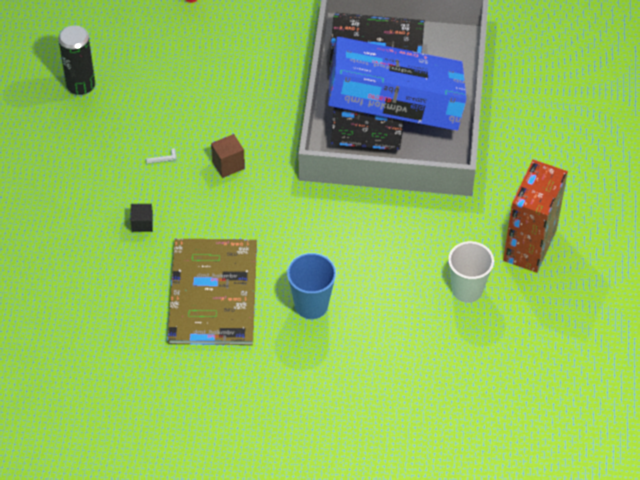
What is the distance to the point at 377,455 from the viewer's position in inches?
111.74

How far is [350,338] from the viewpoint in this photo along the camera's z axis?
9.720ft

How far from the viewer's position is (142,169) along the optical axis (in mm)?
3161

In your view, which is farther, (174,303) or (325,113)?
(325,113)

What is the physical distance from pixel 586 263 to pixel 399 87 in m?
0.430

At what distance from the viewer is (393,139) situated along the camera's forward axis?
10.268 feet

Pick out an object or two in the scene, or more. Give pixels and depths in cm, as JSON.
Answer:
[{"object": "can", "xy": [77, 60], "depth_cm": 317.5}]

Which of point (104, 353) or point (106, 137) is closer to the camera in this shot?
point (104, 353)

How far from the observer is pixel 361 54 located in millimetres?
3142

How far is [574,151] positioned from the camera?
125.58 inches

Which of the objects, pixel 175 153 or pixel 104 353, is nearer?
pixel 104 353

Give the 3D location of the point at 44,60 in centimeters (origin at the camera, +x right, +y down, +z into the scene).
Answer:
(-49.9, -32.5, 330.4)

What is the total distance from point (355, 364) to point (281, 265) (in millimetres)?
228

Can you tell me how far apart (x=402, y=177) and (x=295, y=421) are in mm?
492

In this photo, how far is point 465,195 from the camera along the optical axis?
313.1cm

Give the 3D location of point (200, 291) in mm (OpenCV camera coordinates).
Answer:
(-197, 85, 2998)

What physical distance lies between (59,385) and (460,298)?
66.7 cm

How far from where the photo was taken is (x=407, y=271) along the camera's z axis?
3040 millimetres
